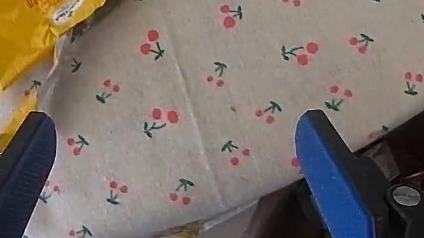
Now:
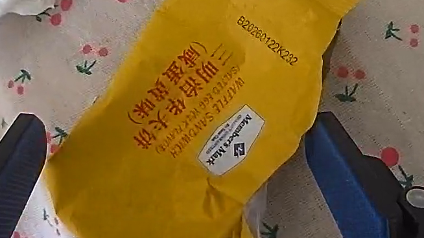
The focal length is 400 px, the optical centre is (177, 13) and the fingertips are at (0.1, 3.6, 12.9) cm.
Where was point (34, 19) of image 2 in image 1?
out of view
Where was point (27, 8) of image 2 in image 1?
out of view
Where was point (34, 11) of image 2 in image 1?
out of view
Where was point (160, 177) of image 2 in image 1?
[32, 23]
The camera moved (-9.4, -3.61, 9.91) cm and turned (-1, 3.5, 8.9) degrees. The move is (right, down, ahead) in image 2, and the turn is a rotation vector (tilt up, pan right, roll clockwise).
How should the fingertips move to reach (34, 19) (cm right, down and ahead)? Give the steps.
Match in image 1: out of view, so can't triangulate
Depth ≈ 16.7 cm
Right of the camera ≈ -6.3 cm
Down from the camera ≈ 0.2 cm
Offset = (right, down, depth) - fingertips = (-6.3, 0.2, 16.7) - (0.1, 3.6, 12.9) = (-6.4, -3.4, 3.8) cm
Would closing now pinch that exact spot? no
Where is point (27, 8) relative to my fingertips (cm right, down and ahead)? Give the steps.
Match in image 1: out of view, so can't triangulate
Depth ≈ 15.4 cm
Right of the camera ≈ -6.1 cm
Down from the camera ≈ -0.2 cm
Offset = (right, down, depth) - fingertips = (-6.1, -0.2, 15.4) - (0.1, 3.6, 12.9) = (-6.2, -3.8, 2.5) cm
Would closing now pinch that exact spot? no
